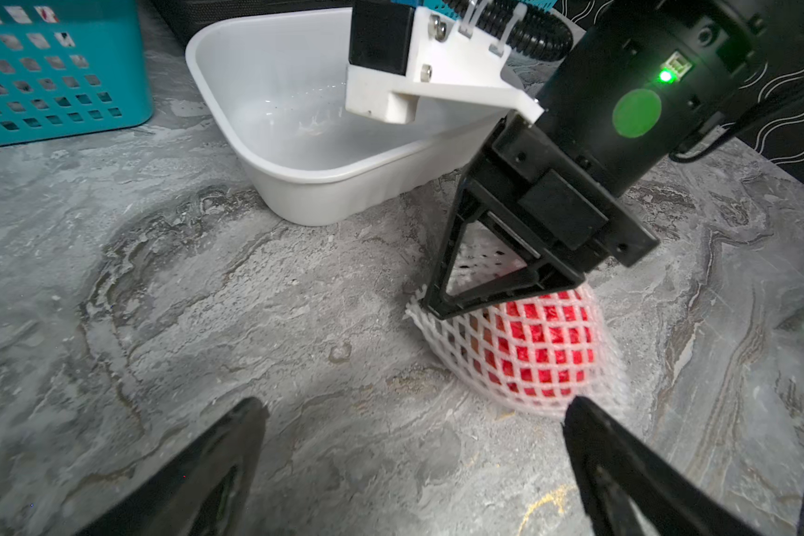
Q: Was the camera aimed too far left to have the teal basket @ <61, 77> centred?
A: no
Q: Suppose the right side of the image were blacked out. Would the part of the white tub @ <245, 79> be hidden?
A: no
Q: Which side of the teal basket @ <61, 77> would you tap to send it away from the middle of the picture, right or left?
A: right
